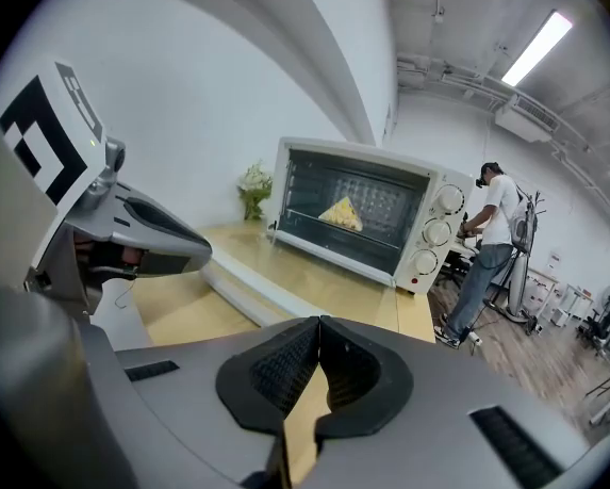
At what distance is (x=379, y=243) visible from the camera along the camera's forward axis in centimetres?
33.0

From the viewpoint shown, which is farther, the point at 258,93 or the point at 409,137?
the point at 409,137

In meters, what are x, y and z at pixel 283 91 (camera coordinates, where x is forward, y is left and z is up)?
(0.464, 0.091, 0.575)

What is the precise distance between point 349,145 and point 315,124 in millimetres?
617

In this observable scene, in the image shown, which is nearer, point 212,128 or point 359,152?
point 359,152

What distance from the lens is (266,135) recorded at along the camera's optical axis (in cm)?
50.7

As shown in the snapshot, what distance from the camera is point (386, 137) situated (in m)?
2.042

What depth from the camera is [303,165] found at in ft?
1.219

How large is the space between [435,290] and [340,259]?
2.242 m

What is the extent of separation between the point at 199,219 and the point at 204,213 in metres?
0.024

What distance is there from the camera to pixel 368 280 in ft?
1.141

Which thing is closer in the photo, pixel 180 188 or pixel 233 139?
pixel 180 188

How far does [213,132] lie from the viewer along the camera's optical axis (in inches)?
13.86

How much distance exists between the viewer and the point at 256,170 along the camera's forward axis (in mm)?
472

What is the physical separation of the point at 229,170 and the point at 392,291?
0.557 meters

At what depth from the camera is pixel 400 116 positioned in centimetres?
211.8

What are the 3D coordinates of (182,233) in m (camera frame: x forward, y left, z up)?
(0.144, 0.125, 0.010)

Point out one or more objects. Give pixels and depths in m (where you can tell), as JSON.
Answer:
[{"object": "white toaster oven", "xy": [371, 218], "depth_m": 0.337}, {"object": "person", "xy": [493, 246]}]
